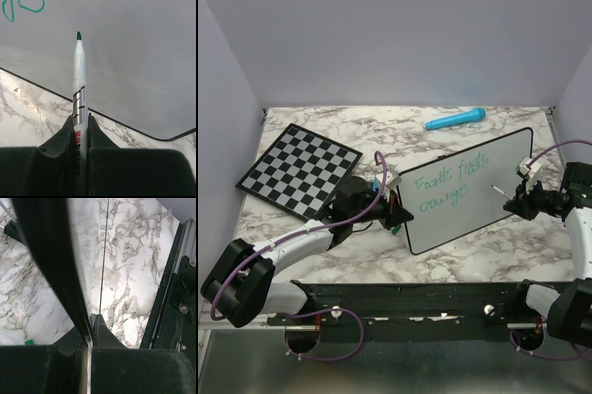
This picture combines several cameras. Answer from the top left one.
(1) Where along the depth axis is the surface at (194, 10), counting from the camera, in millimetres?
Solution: Approximately 304 mm.
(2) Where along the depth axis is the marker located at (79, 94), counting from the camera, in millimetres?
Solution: Approximately 124 mm.
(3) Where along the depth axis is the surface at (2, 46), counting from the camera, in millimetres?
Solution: Approximately 298 mm.
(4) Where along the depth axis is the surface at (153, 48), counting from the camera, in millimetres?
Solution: Approximately 297 mm.
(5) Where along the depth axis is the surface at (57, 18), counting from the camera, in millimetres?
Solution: Approximately 302 mm.
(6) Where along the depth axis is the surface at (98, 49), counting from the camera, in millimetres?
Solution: Approximately 297 mm.
